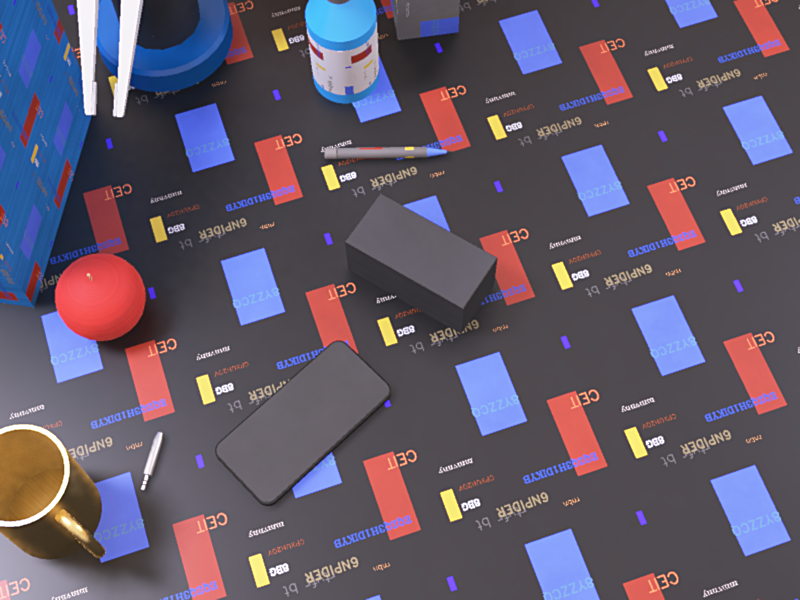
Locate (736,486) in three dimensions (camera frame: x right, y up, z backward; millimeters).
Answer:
(291, -161, -1082)

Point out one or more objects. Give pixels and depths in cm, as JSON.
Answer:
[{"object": "plug", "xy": [152, 458], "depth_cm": 109.1}, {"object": "phone", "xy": [302, 422], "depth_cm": 110.2}]

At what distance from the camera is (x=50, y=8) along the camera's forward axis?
1.104 m

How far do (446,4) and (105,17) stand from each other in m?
0.343

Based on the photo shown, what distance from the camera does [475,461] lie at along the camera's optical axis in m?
1.094

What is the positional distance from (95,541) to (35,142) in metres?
0.363

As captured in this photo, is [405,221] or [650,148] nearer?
[405,221]

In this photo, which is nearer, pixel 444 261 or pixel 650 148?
pixel 444 261

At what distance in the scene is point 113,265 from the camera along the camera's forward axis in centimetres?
110.4

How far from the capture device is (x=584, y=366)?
1.130 metres

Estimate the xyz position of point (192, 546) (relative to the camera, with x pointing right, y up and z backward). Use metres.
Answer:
(-0.177, -0.210, -1.066)

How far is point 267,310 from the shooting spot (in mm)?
1157

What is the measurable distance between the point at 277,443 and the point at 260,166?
11.32 inches

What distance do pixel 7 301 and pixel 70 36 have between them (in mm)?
305

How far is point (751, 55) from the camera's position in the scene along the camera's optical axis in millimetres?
1269

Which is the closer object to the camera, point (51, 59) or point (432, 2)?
point (51, 59)

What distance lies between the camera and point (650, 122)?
4.058ft

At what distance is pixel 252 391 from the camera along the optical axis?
112.4 cm
